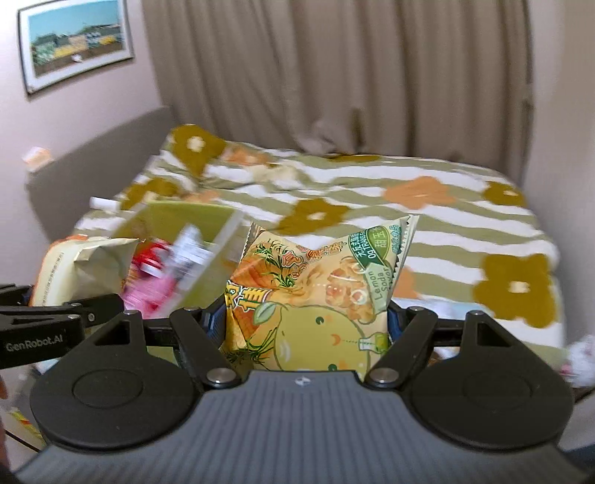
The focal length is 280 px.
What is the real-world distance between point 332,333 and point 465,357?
0.194 ft

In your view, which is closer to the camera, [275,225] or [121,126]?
[275,225]

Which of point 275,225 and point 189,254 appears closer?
point 189,254

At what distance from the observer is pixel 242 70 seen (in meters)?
1.34

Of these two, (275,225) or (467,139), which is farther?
(467,139)

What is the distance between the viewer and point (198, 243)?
0.46m

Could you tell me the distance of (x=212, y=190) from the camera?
1.24 m

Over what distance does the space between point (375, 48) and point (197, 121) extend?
117.5cm

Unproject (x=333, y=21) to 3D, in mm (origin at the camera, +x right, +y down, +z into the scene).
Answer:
(150, -982, 1026)

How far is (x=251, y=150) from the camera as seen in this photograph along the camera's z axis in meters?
1.43

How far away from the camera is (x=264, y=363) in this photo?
0.347 ft

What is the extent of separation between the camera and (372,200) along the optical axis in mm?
983

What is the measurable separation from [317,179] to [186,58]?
1.15 metres

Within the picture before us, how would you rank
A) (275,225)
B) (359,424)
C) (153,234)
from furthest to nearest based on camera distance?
(275,225) → (153,234) → (359,424)

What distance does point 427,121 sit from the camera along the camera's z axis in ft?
3.99

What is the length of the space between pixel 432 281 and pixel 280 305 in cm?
64.3

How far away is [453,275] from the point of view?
64.7 cm

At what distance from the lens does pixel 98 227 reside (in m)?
0.87

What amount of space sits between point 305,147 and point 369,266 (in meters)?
1.27

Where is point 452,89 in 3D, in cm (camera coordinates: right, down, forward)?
(71.5, -67.0, 104.9)

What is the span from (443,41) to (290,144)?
1019 mm

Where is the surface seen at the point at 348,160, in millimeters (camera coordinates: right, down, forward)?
(221, -332, 1273)

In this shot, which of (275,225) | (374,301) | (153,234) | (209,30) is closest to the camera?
(374,301)
